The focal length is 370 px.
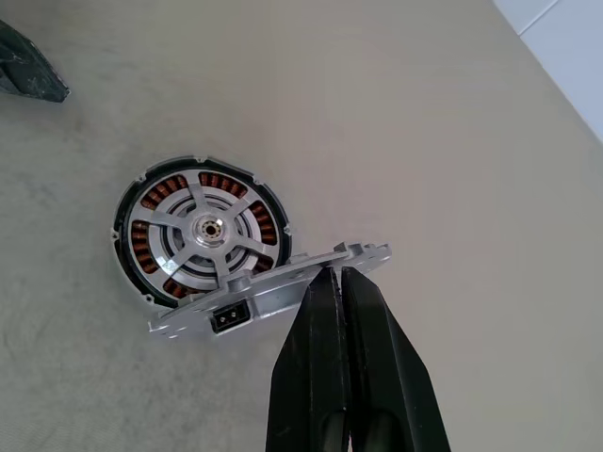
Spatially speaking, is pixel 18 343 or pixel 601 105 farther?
pixel 601 105

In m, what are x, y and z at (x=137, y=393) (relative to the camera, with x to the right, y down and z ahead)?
(-0.074, 0.078, 0.171)

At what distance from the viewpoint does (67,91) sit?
0.207 metres

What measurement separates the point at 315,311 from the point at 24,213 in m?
0.162

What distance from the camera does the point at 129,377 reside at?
0.172 m

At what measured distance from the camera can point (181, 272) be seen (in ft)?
0.564

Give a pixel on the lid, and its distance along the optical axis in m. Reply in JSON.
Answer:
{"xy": [272, 299], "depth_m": 0.123}

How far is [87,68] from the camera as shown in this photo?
0.225 meters

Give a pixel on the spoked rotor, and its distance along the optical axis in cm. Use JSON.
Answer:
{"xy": [210, 228], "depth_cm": 17.9}

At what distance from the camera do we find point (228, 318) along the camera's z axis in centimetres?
12.8

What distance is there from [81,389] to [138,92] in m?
0.172

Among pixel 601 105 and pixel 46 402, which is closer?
pixel 46 402

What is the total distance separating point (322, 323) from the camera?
7.5 cm

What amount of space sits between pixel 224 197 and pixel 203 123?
7.8cm

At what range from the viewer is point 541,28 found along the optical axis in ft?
1.739

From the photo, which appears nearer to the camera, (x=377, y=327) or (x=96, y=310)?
(x=377, y=327)

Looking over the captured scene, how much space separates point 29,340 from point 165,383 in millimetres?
62

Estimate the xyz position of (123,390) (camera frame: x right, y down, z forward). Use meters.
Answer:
(-0.079, 0.076, 0.169)

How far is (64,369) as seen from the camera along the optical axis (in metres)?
0.162
